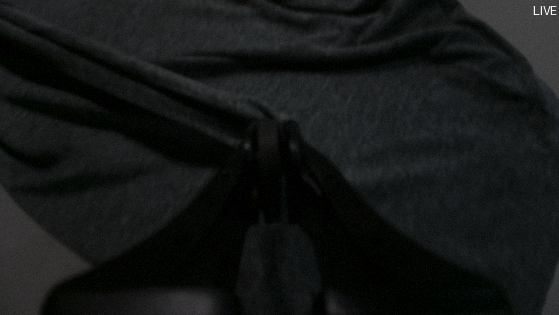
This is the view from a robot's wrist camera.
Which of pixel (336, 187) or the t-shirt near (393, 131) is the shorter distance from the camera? That's pixel (336, 187).
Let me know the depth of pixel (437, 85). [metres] The camera is 0.198 meters from pixel (437, 85).
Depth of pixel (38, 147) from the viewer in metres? The depth is 0.156 meters.
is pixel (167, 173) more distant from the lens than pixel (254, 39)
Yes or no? No.
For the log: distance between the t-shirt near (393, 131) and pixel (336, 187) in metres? They're about 0.128 meters apart.
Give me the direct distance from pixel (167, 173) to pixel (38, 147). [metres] 0.087 meters or so.
